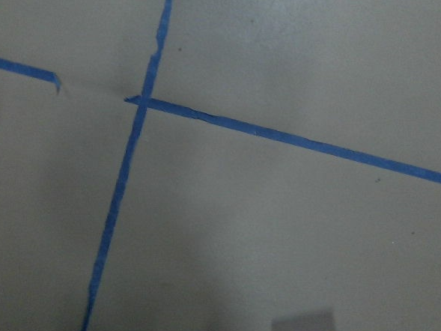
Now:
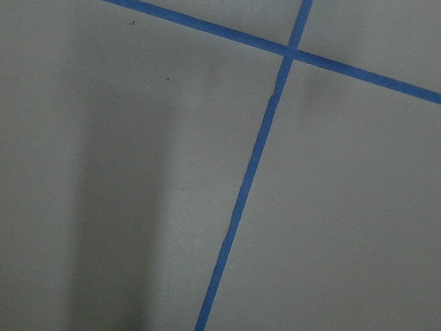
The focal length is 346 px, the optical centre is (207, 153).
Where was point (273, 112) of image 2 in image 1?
out of view
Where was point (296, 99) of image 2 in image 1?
out of view
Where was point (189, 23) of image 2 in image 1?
[433, 179]
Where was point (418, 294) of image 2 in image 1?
out of view
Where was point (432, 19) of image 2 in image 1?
out of view
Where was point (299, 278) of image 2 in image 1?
out of view
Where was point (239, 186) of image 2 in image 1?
out of view
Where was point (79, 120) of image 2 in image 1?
[323, 279]
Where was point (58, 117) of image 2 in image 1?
[302, 277]
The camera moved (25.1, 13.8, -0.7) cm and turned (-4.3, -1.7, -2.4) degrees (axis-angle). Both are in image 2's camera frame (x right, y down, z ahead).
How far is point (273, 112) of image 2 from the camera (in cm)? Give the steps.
Same point in image 1: out of view, so can't triangulate
Estimated depth ≈ 35.0 cm
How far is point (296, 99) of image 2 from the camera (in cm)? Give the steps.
Same point in image 1: out of view, so can't triangulate
Estimated depth ≈ 34.8 cm
